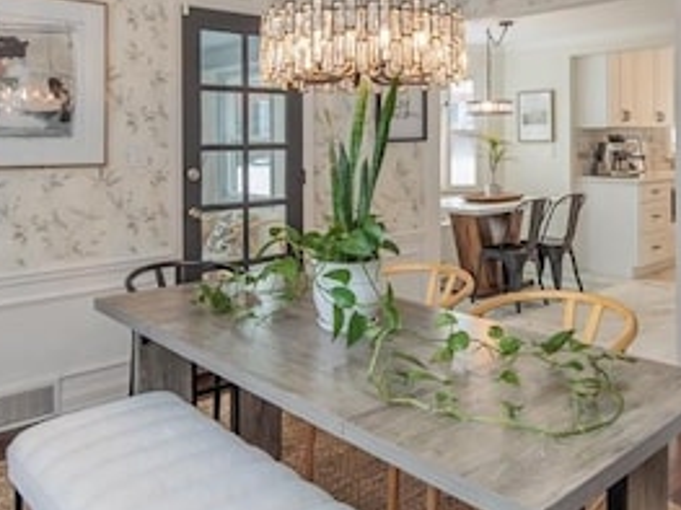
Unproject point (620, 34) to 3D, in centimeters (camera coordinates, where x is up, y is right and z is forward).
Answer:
(212, 269, 615)

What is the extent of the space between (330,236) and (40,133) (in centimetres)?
189

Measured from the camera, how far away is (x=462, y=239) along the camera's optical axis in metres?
5.81

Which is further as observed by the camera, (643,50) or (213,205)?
(643,50)

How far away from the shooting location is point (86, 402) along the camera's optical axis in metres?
3.55

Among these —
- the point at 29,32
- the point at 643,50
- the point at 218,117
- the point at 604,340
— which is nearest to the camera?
the point at 29,32

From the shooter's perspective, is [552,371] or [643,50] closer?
[552,371]

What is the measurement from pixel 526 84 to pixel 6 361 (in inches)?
224

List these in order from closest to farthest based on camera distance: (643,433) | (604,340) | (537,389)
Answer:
(643,433) → (537,389) → (604,340)

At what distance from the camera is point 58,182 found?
3332 millimetres

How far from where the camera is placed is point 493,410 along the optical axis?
151cm

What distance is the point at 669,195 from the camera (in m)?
6.74

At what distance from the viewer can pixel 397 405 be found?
1.54 meters

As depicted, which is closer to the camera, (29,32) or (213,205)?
(29,32)

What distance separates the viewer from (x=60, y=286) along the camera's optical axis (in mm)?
3411

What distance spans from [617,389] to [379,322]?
723 millimetres

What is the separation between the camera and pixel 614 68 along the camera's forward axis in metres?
6.59

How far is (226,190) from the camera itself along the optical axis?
3853mm

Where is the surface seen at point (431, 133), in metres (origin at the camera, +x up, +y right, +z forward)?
(0.85, 0.63, 4.53)

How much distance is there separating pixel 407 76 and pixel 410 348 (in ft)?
2.84

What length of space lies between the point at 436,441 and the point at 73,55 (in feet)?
8.94

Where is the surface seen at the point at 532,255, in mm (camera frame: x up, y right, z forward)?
(33, 1616, 5678)

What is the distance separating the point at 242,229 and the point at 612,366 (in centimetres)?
255
